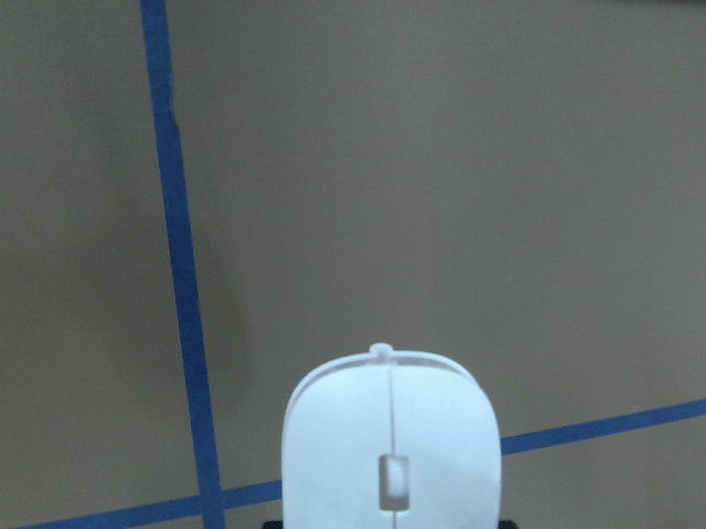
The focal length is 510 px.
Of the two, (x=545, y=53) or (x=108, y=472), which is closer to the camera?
(x=108, y=472)

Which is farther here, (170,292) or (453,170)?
(453,170)

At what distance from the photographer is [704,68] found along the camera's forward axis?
27.4 cm

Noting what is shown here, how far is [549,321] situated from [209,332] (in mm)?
174

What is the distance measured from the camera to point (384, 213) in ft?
0.800

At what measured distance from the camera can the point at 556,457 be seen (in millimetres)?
279

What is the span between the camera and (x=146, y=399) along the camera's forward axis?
230 millimetres

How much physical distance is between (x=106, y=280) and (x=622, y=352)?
0.873 ft

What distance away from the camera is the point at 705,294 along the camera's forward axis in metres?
0.292

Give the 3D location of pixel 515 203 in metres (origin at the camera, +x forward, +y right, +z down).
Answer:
(0.258, 0.082, -0.032)

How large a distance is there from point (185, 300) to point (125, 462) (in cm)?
7.9

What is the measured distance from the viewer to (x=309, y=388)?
5.22 inches

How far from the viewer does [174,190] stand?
0.727 ft

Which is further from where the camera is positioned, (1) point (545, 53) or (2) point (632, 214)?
(2) point (632, 214)

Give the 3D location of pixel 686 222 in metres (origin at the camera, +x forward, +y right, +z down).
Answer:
(0.283, 0.185, -0.025)

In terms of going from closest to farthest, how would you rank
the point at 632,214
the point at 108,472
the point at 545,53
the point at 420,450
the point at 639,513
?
the point at 420,450 < the point at 108,472 < the point at 545,53 < the point at 632,214 < the point at 639,513

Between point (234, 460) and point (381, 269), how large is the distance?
114 millimetres

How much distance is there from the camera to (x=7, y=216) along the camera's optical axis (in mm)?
208

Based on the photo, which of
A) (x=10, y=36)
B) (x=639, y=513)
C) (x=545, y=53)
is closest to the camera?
(x=10, y=36)

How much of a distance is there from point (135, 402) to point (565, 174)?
23.5 cm

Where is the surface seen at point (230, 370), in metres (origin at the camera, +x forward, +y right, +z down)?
(0.237, -0.057, 0.048)

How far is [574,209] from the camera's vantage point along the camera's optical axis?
266 mm

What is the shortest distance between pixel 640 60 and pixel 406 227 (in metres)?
0.152
